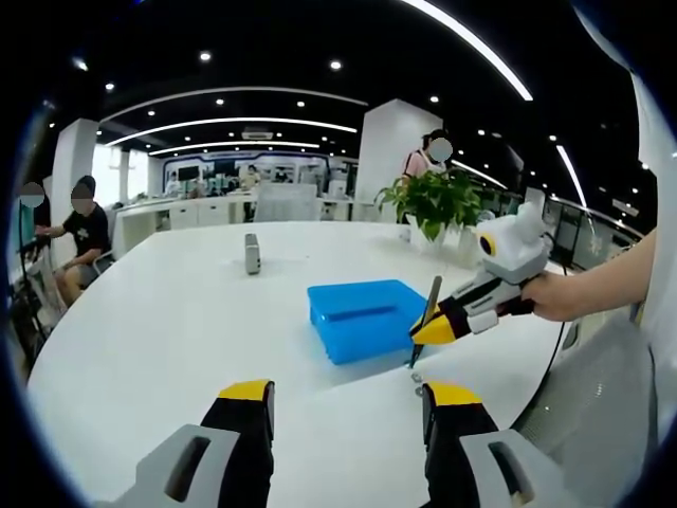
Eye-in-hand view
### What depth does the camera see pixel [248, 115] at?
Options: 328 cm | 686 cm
328 cm

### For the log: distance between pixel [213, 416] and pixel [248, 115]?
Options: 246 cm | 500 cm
500 cm

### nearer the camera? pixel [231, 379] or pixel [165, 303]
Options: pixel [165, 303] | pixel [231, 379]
pixel [231, 379]

